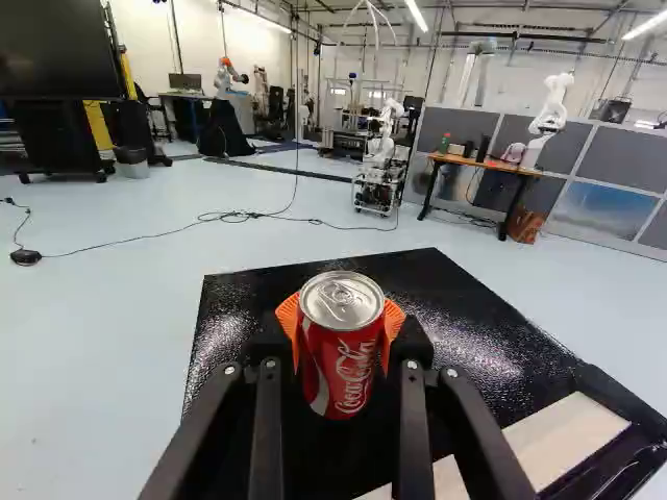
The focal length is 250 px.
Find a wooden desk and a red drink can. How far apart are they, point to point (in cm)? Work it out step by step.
Wooden desk: pixel (485, 163), depth ~ 256.1 cm
Red drink can: pixel (341, 358), depth ~ 16.5 cm
Difference in the image plane ~ 181.9 cm
Depth difference = 256.1 - 16.5 = 239.6 cm
Straight-line distance = sqrt(difference in the image plane**2 + depth difference**2) = sqrt(181.9**2 + 239.6**2) = 300.8 cm
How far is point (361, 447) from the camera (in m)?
0.23
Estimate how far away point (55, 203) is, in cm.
248.8
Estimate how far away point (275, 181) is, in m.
3.83
